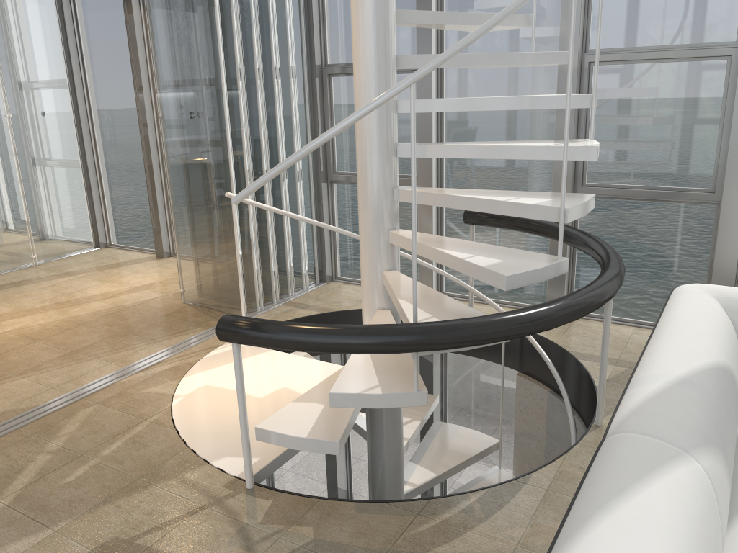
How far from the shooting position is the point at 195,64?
395 centimetres

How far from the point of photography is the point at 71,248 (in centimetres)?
612

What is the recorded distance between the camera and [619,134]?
372 cm

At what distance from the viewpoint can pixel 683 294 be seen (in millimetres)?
2290

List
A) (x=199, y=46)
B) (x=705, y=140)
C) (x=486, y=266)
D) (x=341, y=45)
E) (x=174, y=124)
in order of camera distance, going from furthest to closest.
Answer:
(x=341, y=45) → (x=174, y=124) → (x=199, y=46) → (x=705, y=140) → (x=486, y=266)

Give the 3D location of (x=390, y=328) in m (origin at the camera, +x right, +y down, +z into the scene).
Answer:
(0.07, 0.17, 2.11)

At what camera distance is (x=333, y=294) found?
186 inches

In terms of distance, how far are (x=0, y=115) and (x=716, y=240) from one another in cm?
547

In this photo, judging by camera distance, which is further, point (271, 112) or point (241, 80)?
point (271, 112)

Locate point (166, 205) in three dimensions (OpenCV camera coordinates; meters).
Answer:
(-1.85, -0.65, 5.84)

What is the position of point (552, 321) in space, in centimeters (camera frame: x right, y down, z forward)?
(65, 16, 225)

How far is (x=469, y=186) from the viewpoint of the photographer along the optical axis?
428 cm

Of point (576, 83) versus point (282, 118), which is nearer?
point (576, 83)

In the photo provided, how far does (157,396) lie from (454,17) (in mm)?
2384

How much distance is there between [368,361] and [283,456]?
0.56m

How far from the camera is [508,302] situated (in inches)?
171

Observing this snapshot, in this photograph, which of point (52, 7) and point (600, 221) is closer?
point (600, 221)

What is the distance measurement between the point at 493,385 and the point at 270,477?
8.70 ft

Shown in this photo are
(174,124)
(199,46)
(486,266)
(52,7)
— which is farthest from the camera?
(52,7)

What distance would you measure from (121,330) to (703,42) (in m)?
3.81

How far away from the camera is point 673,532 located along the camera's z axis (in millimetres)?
1127

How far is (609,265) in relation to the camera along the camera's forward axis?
2.74 m

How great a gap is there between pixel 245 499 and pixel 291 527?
0.83ft
